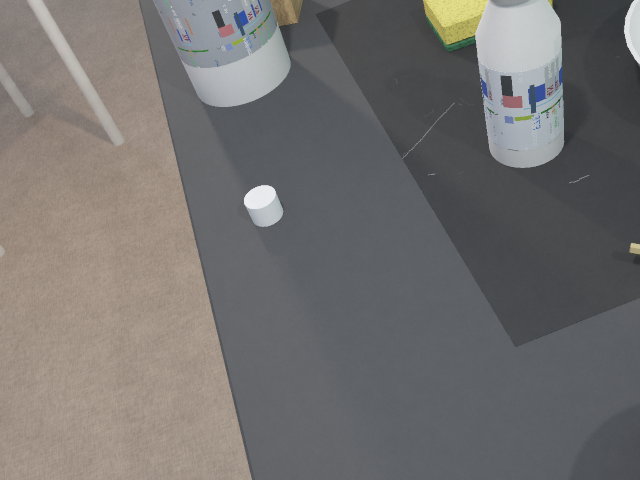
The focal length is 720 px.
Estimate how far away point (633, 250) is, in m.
0.390
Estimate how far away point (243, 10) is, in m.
0.560
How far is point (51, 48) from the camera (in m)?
2.177
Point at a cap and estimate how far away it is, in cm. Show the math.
Position in the image: (263, 206)
Edges: (256, 188), (271, 224)
Span in the image = sqrt((271 - 256)**2 + (224 - 188)**2) = 39 px
Actual span ~ 2.7 cm
Depth = focal length * actual span / span in the image = 720 * 2.7 / 39 = 49.8 cm
